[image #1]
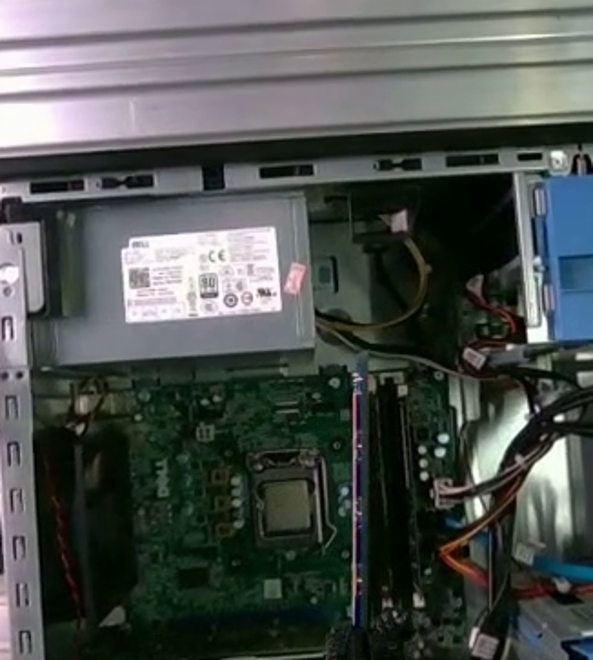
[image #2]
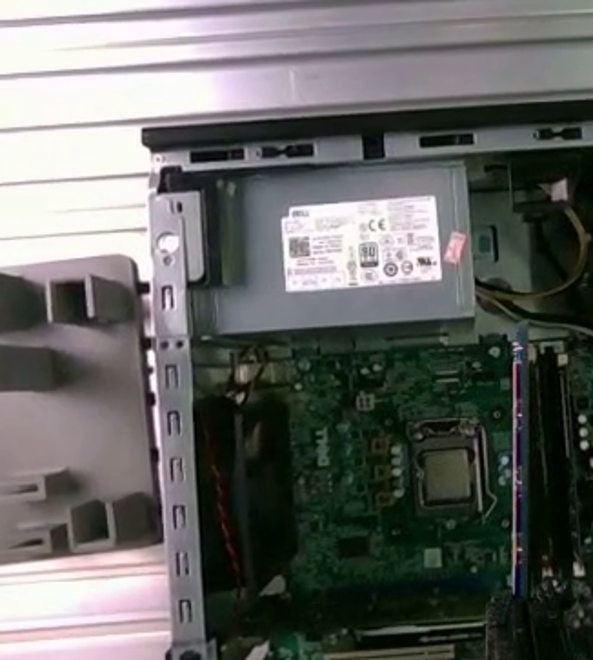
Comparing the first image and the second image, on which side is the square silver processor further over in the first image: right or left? left
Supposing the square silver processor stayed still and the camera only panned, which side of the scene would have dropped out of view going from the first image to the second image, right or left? right
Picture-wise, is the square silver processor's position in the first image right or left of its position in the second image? left
